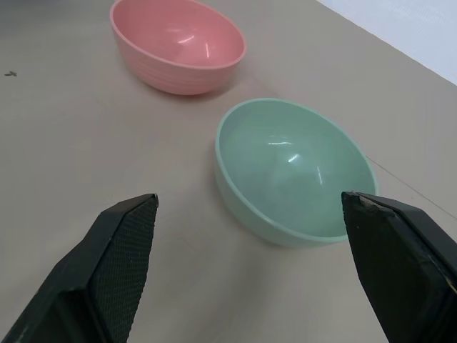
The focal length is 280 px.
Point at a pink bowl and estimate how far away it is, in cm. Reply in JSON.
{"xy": [180, 46], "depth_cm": 32.5}
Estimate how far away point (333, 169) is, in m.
0.26
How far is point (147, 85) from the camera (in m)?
0.29
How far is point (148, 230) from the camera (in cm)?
9.2
